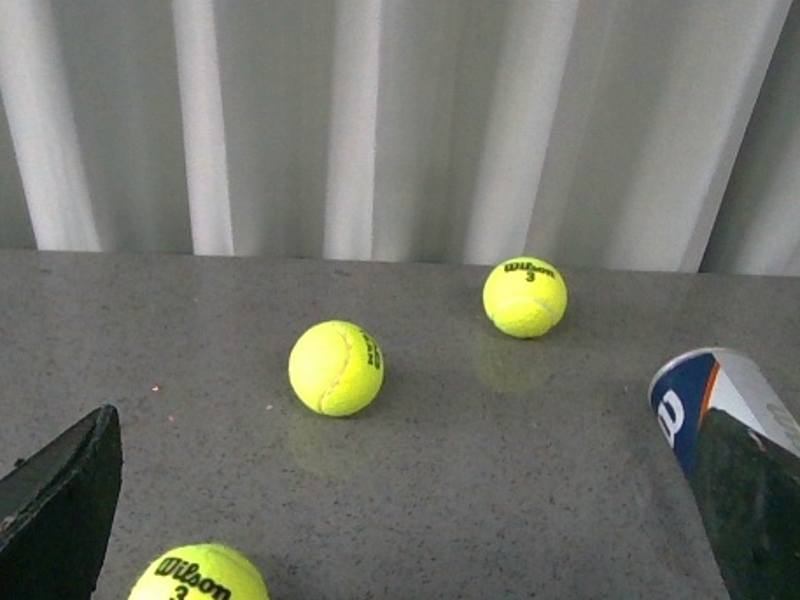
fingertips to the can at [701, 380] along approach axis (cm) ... 25.7
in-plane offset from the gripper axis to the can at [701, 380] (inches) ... 8.3 to the right, 7.4 down
